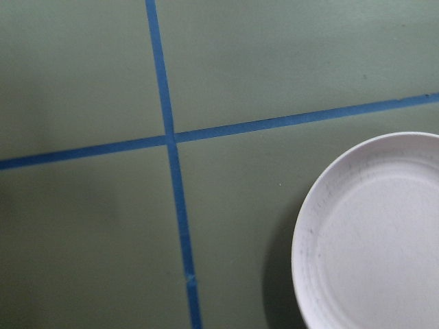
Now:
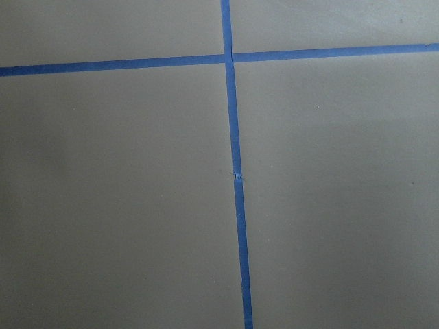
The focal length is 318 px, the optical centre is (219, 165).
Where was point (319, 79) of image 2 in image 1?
[277, 152]
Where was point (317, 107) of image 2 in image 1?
[278, 184]
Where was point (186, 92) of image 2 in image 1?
[122, 182]
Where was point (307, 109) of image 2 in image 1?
[267, 188]
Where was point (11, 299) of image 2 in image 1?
out of view
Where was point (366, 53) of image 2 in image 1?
[329, 117]
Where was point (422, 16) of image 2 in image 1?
[389, 69]
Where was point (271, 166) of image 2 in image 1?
[230, 262]
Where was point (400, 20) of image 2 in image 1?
[364, 77]
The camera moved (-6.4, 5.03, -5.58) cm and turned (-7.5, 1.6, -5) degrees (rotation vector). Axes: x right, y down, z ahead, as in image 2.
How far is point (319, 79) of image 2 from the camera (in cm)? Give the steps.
In image 1: (277, 152)
Lens distortion: small
With the camera's turn undone = (277, 152) rotated by (7.5, -1.6, 5) degrees = (271, 115)
Shift in x = 271 - 319 = -48 px
Pixels from centre = 271 - 219 = 52 px
Depth = (focal length * move right - pixels from centre * move ahead) / shift = (318 * (-6.4) - 52 * (-5.58)) / (-48) = (-2035.2 - (-290.16)) / (-48) = -1745.04 / (-48) = 36.4 cm
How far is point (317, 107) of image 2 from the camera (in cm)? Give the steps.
In image 1: (278, 184)
Lens distortion: small
With the camera's turn undone = (278, 184) rotated by (7.5, -1.6, 5) degrees = (269, 147)
Shift in x = 269 - 317 = -48 px
Pixels from centre = 269 - 219 = 50 px
Depth = (focal length * move right - pixels from centre * move ahead) / shift = (318 * (-6.4) - 50 * (-5.58)) / (-48) = (-2035.2 - (-279)) / (-48) = -1756.2 / (-48) = 36.6 cm
